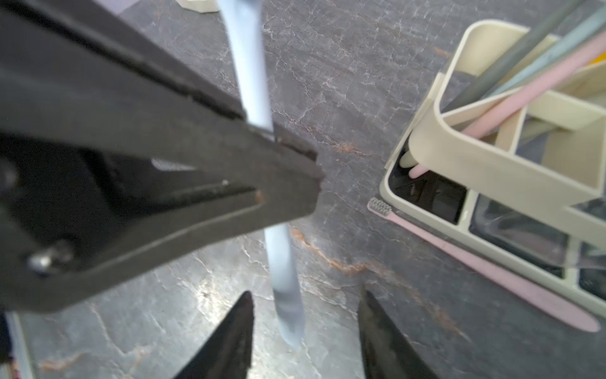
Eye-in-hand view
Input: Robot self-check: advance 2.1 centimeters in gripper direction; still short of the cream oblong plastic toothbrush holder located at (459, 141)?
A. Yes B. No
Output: A
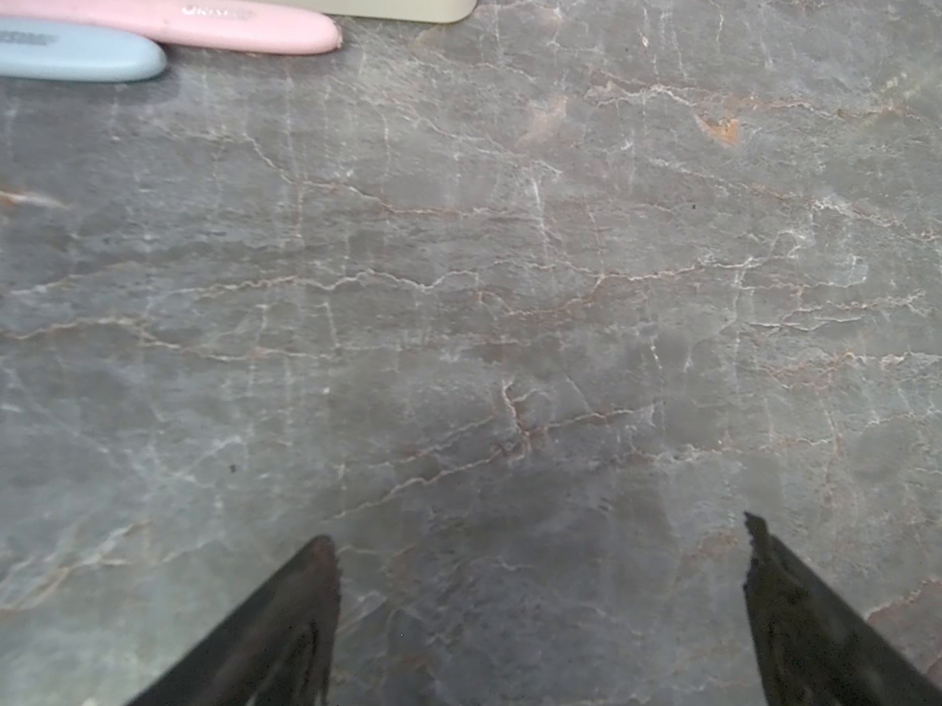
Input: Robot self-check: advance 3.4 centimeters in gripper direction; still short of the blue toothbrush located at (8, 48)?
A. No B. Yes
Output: B
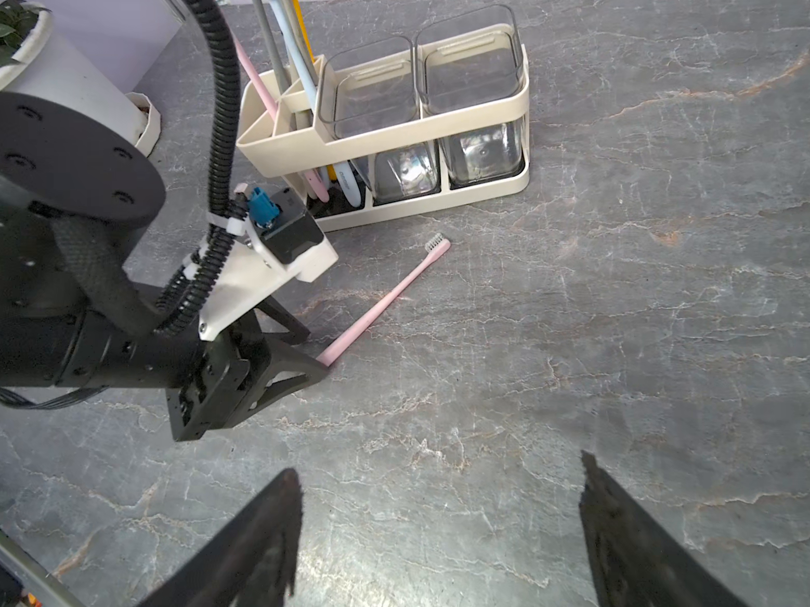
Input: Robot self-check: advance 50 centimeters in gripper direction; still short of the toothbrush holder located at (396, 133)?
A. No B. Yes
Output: A
